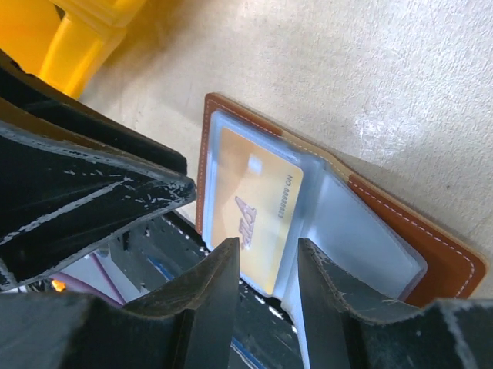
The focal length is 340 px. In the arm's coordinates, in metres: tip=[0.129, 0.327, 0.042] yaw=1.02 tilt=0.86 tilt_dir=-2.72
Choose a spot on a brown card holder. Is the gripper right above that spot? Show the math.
Brown card holder: at (456, 272)
Where the gripper would land: (301, 229)
Error right in the picture ≈ 0.070 m
Error up in the picture ≈ 0.005 m (measured in the arm's xy plane; from this camera angle, the point appears below the landing spot)
Picture right, in the arm's axes = (cos(yaw), sin(yaw)) = (cos(1.02), sin(1.02)) = (0.523, 0.852)
Picture up, in the arm's axes = (-sin(yaw), cos(yaw)) = (-0.852, 0.523)
Move = error right * picture right + error up * picture up = 0.070 * (0.523, 0.852) + 0.005 * (-0.852, 0.523) = (0.032, 0.062) m
Target = tip + move = (0.129, 0.327) + (0.032, 0.062) = (0.161, 0.389) m
Length of the move = sqrt(0.032^2 + 0.062^2) = 0.070 m
Lined up (within 0.02 m)? 0.070 >= 0.02, so no
